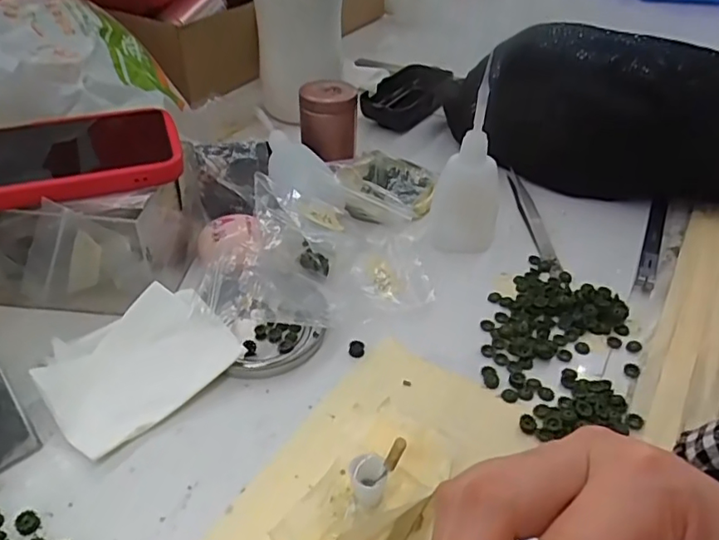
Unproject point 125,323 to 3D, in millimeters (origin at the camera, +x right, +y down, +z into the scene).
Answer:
(-127, 29, 317)

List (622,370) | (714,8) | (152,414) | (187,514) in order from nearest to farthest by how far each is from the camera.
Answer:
(187,514) → (152,414) → (622,370) → (714,8)

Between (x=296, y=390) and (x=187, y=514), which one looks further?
(x=296, y=390)

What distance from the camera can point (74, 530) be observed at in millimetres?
247

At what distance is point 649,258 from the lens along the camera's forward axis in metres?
0.38

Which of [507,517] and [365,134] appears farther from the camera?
[365,134]

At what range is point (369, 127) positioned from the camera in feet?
1.80

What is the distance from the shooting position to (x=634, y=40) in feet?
1.49

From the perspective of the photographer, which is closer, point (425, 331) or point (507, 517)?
point (507, 517)

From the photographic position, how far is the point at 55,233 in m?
0.31

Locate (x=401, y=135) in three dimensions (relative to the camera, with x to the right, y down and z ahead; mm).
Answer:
(39, -125, 546)

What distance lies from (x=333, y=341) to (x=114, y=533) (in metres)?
0.14

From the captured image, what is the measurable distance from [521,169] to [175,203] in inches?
11.93

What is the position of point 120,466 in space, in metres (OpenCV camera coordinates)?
(-0.110, 0.090, 0.269)

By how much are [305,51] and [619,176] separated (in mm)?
290

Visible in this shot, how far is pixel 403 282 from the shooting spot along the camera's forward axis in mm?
362

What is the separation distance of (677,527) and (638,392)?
6.55 inches

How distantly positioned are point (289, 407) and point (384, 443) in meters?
0.07

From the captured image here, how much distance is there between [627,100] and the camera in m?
0.44

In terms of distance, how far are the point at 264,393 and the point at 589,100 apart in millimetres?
330

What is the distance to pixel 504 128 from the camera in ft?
1.53

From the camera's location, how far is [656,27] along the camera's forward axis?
39.05 inches

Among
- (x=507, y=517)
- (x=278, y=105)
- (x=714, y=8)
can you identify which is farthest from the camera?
(x=714, y=8)
